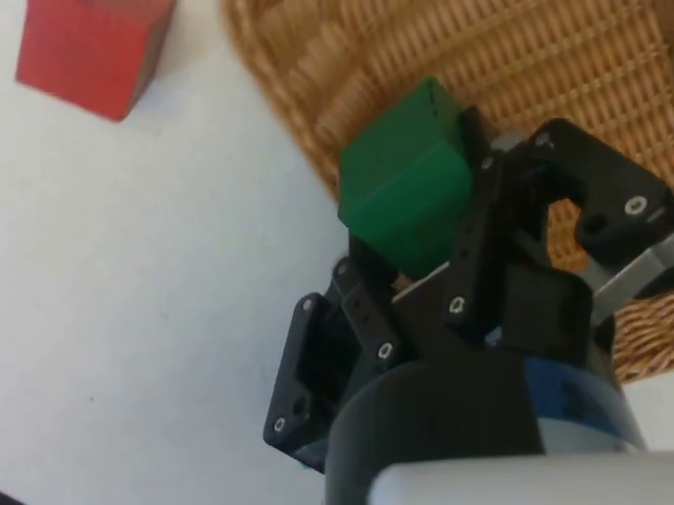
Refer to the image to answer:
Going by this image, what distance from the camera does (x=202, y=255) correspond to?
40.1 cm

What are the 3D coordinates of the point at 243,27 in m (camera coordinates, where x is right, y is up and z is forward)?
(-0.037, 0.092, 0.251)

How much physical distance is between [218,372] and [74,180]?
174 mm

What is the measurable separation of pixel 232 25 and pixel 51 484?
481 millimetres

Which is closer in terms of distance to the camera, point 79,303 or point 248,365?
point 79,303

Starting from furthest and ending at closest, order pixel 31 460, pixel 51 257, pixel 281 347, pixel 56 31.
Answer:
1. pixel 31 460
2. pixel 281 347
3. pixel 51 257
4. pixel 56 31

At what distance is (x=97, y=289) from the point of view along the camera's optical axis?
0.423m

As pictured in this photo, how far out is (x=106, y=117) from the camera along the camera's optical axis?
0.291 m

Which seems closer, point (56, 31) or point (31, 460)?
point (56, 31)

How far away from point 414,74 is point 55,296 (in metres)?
0.278

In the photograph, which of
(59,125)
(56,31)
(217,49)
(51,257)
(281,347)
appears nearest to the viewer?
(56,31)

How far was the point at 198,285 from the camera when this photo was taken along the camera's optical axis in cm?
41.7

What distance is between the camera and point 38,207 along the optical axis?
0.384 metres

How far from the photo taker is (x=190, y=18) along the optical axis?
0.310 metres

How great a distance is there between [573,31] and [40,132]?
0.909 feet

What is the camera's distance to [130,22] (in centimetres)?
26.5

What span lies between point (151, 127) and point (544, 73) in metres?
0.204

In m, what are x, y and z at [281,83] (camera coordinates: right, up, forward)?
(-0.024, 0.075, 0.266)

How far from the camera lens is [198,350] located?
45.6cm

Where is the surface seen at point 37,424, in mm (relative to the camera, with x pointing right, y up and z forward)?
(-241, -128, 517)

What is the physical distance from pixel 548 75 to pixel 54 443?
0.468 m

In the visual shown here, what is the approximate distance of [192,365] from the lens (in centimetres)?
46.6

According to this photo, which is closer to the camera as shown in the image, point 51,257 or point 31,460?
point 51,257
